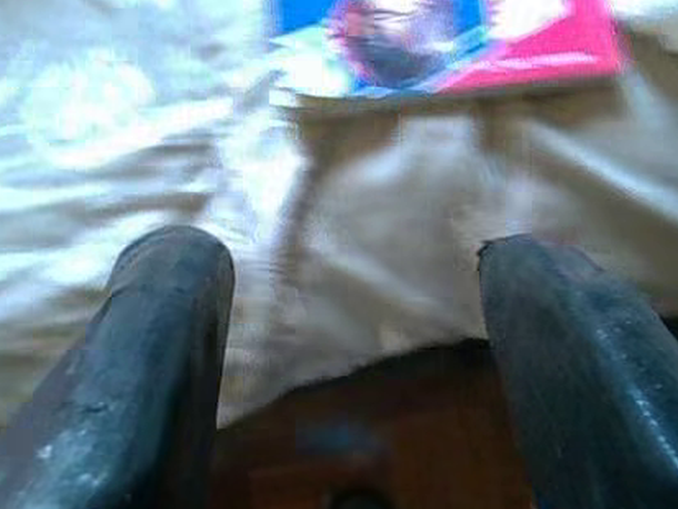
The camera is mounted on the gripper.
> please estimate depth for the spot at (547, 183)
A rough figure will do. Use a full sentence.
The distance between the lens and the spot at (547, 183) is 30 cm.
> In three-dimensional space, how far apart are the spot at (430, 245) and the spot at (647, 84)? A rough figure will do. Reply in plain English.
Straight-line distance, the spot at (430, 245) to the spot at (647, 84): 12 cm.
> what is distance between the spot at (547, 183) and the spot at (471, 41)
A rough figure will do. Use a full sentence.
Taking depth into account, the spot at (547, 183) and the spot at (471, 41) are 7 cm apart.
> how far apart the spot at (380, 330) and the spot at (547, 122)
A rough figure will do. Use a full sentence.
A straight line from the spot at (380, 330) to the spot at (547, 122) would be 13 cm long.
